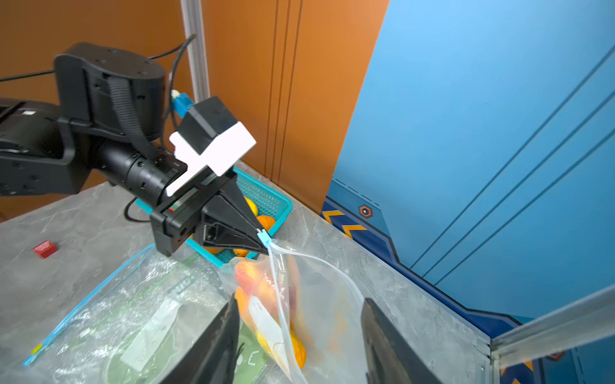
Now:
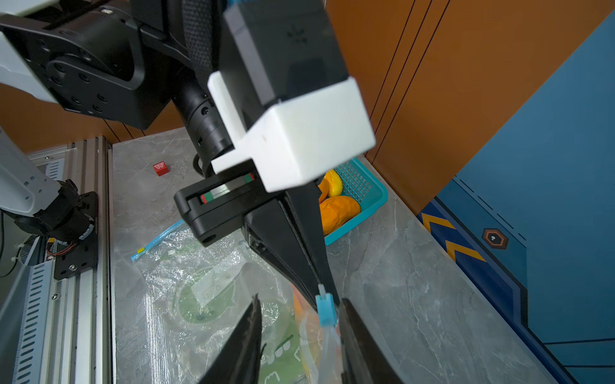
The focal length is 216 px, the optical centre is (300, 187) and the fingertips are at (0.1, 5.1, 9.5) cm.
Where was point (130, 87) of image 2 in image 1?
[64, 162]
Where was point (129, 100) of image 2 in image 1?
[63, 173]
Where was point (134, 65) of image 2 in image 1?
[64, 147]
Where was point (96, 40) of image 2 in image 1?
[22, 135]
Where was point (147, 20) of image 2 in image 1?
[75, 115]
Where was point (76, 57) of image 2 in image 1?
[11, 152]
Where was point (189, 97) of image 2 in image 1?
[119, 160]
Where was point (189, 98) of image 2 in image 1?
[119, 160]
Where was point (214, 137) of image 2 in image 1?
[153, 181]
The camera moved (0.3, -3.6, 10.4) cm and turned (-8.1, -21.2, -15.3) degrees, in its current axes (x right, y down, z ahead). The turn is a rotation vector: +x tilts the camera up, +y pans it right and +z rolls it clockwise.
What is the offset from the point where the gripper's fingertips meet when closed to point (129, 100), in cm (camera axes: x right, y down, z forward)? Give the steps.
In image 1: (63, 173)
Lens distortion: small
Without the rotation = (63, 173) rotated by (8.1, 21.2, 15.3) degrees = (200, 110)
Shift in x = 200 − 129 = 71 px
Pixels from centre = 200 − 300 = -100 px
Depth = (focal length × move right − pixels from centre × move ahead) / shift = (216 × 0.3 − (-100) × 10.4) / 71 = (64.8 − (-1040)) / 71 = 1104.8 / 71 = 15.6 cm
Right of the camera ≈ -12.4 cm
Down from the camera ≈ -5.8 cm
Offset = (right, down, depth) − fingertips = (-12.4, -5.8, 15.6) − (0.1, 5.1, 9.5) = (-12.5, -10.9, 6.1) cm
Would closing now pinch that exact spot? no
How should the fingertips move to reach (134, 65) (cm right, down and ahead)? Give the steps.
In image 1: (64, 147)
Lens distortion: small
Without the rotation = (64, 147) rotated by (8.1, 21.2, 15.3) degrees = (203, 89)
Shift in x = 203 − 134 = 69 px
Pixels from centre = 203 − 300 = -97 px
Depth = (focal length × move right − pixels from centre × move ahead) / shift = (216 × 0.3 − (-97) × 10.4) / 69 = (64.8 − (-1008.8)) / 69 = 1073.6 / 69 = 15.6 cm
Right of the camera ≈ -12.1 cm
Down from the camera ≈ -8.3 cm
Offset = (right, down, depth) − fingertips = (-12.1, -8.3, 15.6) − (0.1, 5.1, 9.5) = (-12.2, -13.4, 6.1) cm
Would closing now pinch that exact spot? no
